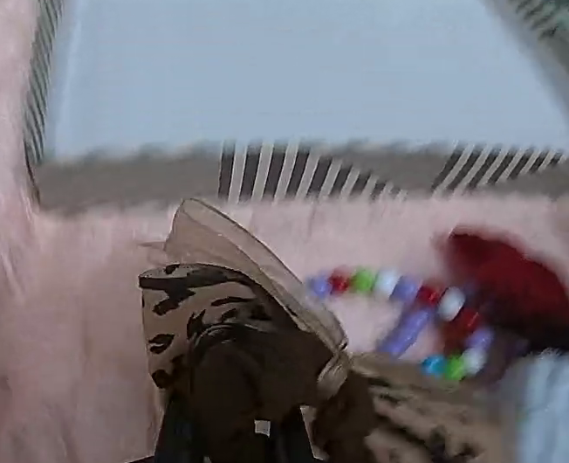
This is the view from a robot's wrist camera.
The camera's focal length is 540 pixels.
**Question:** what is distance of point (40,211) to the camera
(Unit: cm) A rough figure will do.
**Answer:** Point (40,211) lies at roughly 21 cm from the camera.

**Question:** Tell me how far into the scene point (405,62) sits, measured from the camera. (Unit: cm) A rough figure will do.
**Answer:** Point (405,62) lies at roughly 32 cm from the camera.

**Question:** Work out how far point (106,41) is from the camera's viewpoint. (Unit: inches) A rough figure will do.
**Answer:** Point (106,41) appears at a camera distance of 11 in.

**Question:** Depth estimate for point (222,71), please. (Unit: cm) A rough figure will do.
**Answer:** The distance from the camera to point (222,71) is 29 cm.

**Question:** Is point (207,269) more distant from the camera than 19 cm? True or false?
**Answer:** false

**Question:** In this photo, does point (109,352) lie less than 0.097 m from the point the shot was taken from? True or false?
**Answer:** false

